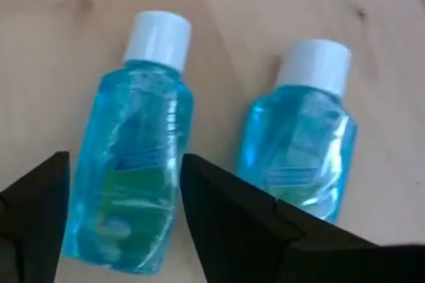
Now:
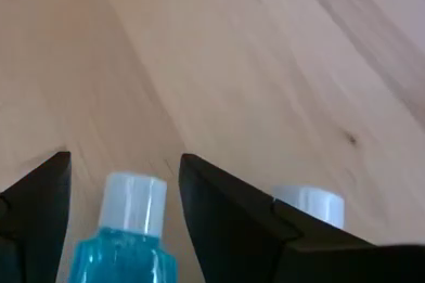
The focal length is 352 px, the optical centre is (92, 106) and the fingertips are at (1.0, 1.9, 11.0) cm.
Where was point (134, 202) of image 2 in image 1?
[163, 36]
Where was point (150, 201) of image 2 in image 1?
[174, 37]
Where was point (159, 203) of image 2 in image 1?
[183, 39]
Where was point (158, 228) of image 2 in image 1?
[180, 62]
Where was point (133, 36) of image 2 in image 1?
out of view
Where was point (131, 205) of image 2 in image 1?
[160, 38]
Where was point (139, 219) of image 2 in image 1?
[163, 52]
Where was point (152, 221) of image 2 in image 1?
[175, 55]
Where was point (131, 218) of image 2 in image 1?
[156, 51]
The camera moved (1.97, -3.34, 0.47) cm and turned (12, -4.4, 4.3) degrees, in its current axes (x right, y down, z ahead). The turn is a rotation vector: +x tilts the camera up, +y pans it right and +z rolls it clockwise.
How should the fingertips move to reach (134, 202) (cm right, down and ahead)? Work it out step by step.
Same point in image 1: (163, 36)
Lens distortion: small
With the camera's turn undone = (163, 36) rotated by (-12, 4.4, -4.3) degrees = (187, 104)
Parallax in y = 104 - 202 = -98 px
Pixels from centre = 104 - 106 = -2 px
Depth = (focal length * move down - pixels from centre * move ahead) / parallax = (352 * (-3.34) - (-2) * 0.47) / (-98) = (-1175.68 - (-0.94)) / (-98) = -1174.74 / (-98) = 12.0 cm
Right of the camera = (x - centre x) * depth / focal length = (134 - 92) * 12.0 / 352 = 1.4 cm
Down from the camera = (y - centre y) * depth / focal length = (202 - 106) * 12.0 / 352 = 3.3 cm
From the fingertips = (right, down, depth) - fingertips = (1.4, 3.3, 12.0) - (1.0, 1.9, 11.0) = (0.4, 1.4, 1.0) cm
Between the fingers? maybe
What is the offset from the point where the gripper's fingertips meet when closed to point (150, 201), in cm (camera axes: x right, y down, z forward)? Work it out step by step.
Same point in image 1: (174, 37)
Lens distortion: small
With the camera's turn undone = (174, 37) rotated by (-12, 4.4, -4.3) degrees = (198, 104)
Parallax in y = 104 - 201 = -97 px
Pixels from centre = 104 - 106 = -2 px
Depth = (focal length * move down - pixels from centre * move ahead) / parallax = (352 * (-3.34) - (-2) * 0.47) / (-97) = (-1175.68 - (-0.94)) / (-97) = -1174.74 / (-97) = 12.1 cm
Right of the camera = (x - centre x) * depth / focal length = (150 - 92) * 12.1 / 352 = 2.0 cm
Down from the camera = (y - centre y) * depth / focal length = (201 - 106) * 12.1 / 352 = 3.3 cm
From the fingertips = (right, down, depth) - fingertips = (2.0, 3.3, 12.1) - (1.0, 1.9, 11.0) = (1.0, 1.4, 1.1) cm
Between the fingers? maybe
